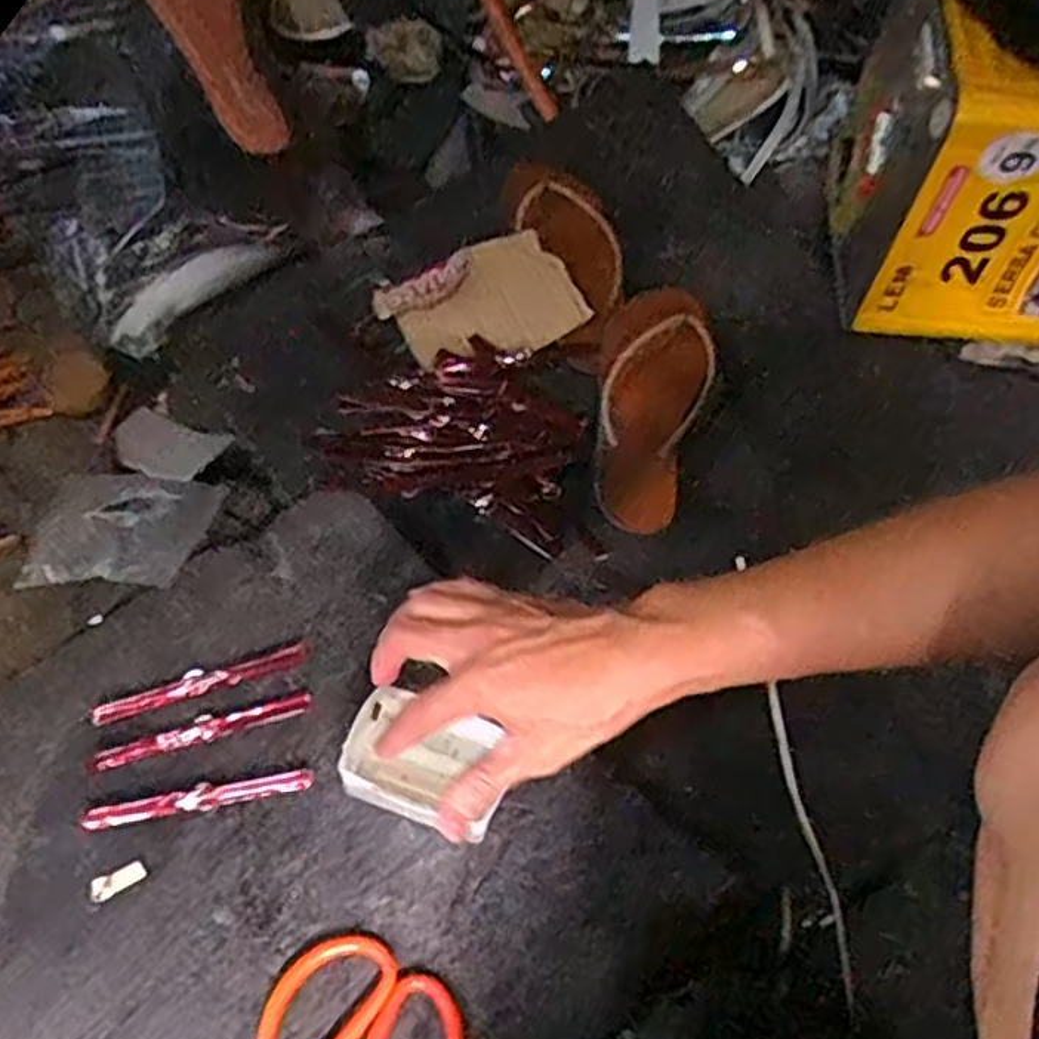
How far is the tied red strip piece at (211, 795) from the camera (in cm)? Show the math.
Opposite edges: (80, 819), (312, 779)
Real size ≈ 14.9 cm
Size in the image = √((312 − 80)² + (819 − 779)²) = 235 px
Focal length ≈ 900 px
Depth = focal length × real size / size in the image = 900 × 14.9 / 235 = 57.1 cm
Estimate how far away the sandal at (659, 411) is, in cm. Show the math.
Opposite edges: (668, 287), (633, 535)
Real size ≈ 21.4 cm
Size in the image = √((668 − 633)² + (535 − 287)²) = 250 px
Depth = focal length × real size / size in the image = 900 × 21.4 / 250 = 77.0 cm
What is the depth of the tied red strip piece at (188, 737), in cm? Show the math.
Opposite edges: (91, 760), (312, 700)
Real size ≈ 15.1 cm
Size in the image = √((312 − 91)² + (760 − 700)²) = 229 px
Depth = focal length × real size / size in the image = 900 × 15.1 / 229 = 59.3 cm
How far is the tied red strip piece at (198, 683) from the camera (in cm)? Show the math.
Opposite edges: (89, 716), (308, 650)
Real size ≈ 15.4 cm
Size in the image = √((308 − 89)² + (716 − 650)²) = 229 px
Depth = focal length × real size / size in the image = 900 × 15.4 / 229 = 60.5 cm
